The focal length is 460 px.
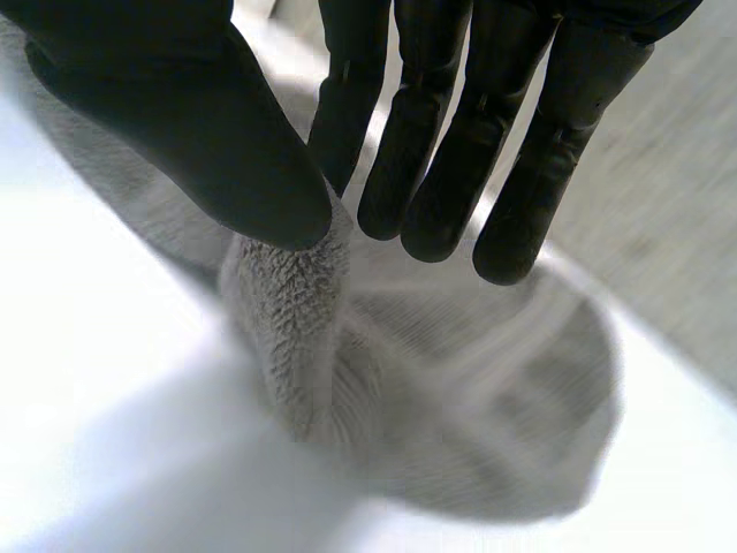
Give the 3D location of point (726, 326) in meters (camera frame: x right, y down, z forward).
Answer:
(0.415, 0.062, 0.516)

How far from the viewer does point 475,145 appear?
0.125m

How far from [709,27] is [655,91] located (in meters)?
0.075

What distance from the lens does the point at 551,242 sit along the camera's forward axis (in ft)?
2.045

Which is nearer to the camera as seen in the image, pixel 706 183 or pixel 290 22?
pixel 706 183

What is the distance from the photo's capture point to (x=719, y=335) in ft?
1.708

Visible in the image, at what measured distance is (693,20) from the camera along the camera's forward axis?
0.502 meters

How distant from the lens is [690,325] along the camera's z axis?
1.760ft

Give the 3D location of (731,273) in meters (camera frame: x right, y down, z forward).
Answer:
(0.415, 0.001, 0.507)

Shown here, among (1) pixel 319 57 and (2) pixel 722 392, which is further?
(1) pixel 319 57

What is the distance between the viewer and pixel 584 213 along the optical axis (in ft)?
1.947

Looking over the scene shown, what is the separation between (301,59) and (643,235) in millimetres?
599

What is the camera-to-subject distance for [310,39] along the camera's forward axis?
0.844 m

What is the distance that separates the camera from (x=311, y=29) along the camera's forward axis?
0.839 meters

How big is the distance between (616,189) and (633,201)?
0.025m

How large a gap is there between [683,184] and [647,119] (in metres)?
0.089

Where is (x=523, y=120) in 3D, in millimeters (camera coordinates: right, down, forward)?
(220, -210, 624)

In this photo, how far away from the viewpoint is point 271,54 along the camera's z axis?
28.91 inches

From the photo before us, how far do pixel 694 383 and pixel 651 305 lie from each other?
0.100 metres

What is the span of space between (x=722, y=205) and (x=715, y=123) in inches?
3.59

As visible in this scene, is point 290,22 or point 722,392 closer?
point 722,392
